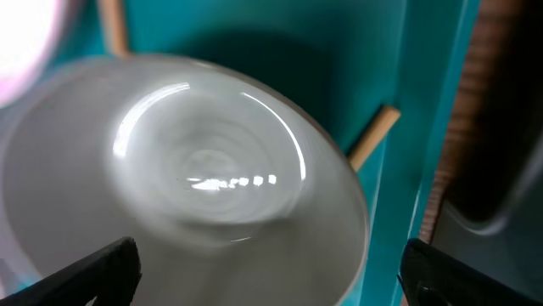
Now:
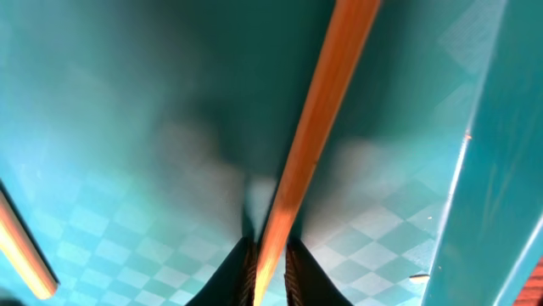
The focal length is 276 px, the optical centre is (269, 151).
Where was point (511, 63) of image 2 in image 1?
[378, 230]
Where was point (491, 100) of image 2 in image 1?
[374, 241]
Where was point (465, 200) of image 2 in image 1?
[368, 281]
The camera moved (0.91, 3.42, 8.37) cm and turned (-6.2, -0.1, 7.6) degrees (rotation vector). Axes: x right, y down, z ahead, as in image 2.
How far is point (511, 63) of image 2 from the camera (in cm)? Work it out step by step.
In image 1: (378, 230)
Lens distortion: small
Without the rotation = (378, 230) rotated by (6.2, 0.1, -7.6) degrees = (384, 184)
Shift in x = 384 - 511 = -127 px
Pixels from centre = 384 - 269 = 115 px
Depth = (focal length * move right - pixels from centre * move ahead) / shift = (276 * 0.91 - 115 * 8.37) / (-127) = (251.16 - 962.55) / (-127) = -711.39 / (-127) = 5.6 cm
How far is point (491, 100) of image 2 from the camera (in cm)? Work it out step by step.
In image 1: (374, 241)
Lens distortion: small
Without the rotation = (374, 241) rotated by (6.2, 0.1, -7.6) degrees = (381, 195)
Shift in x = 381 - 491 = -110 px
Pixels from centre = 381 - 269 = 112 px
Depth = (focal length * move right - pixels from centre * move ahead) / shift = (276 * 0.91 - 112 * 8.37) / (-110) = (251.16 - 937.44) / (-110) = -686.28 / (-110) = 6.2 cm
